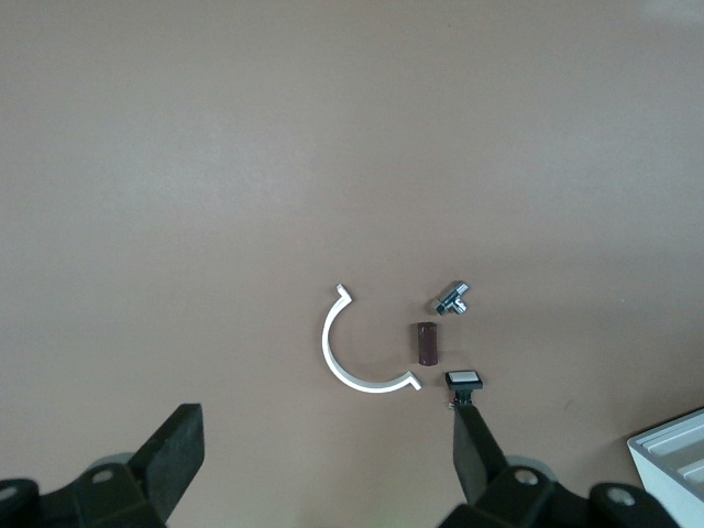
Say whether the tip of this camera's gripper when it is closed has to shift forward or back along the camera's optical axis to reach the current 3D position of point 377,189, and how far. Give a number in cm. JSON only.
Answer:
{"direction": "forward", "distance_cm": 46.3}

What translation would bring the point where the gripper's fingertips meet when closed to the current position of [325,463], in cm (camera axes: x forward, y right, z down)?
(52.2, -3.9, 25.3)

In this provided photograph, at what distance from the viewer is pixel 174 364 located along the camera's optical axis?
2.174 feet

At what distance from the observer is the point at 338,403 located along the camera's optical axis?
672 millimetres

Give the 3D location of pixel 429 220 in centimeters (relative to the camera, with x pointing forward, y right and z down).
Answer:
(63.4, 11.0, -7.2)

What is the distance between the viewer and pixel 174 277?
644mm

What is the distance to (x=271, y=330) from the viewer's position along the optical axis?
65.6 centimetres

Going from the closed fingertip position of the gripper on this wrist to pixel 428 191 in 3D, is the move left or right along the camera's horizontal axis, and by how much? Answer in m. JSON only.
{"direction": "right", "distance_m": 0.118}

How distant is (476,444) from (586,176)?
61.9 centimetres

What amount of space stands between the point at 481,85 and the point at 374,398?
49.5cm

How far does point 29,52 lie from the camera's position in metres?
0.599

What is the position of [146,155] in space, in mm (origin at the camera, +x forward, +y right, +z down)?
(619, -305, -165)

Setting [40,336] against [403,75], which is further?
[40,336]

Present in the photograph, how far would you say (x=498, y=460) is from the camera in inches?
4.51

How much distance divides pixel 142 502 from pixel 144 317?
624 millimetres

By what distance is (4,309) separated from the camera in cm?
65.0

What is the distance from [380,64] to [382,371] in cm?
45.5

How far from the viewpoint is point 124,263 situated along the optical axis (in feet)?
2.102

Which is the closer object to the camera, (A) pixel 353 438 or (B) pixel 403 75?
(B) pixel 403 75

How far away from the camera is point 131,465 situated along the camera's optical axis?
11.7cm

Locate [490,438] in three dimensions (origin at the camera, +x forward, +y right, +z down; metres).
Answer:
(0.124, 0.039, 0.050)

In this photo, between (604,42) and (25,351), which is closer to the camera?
(604,42)

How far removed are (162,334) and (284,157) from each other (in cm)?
33.0

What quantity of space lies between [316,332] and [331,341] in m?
0.027

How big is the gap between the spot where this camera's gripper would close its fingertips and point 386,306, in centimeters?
49.1
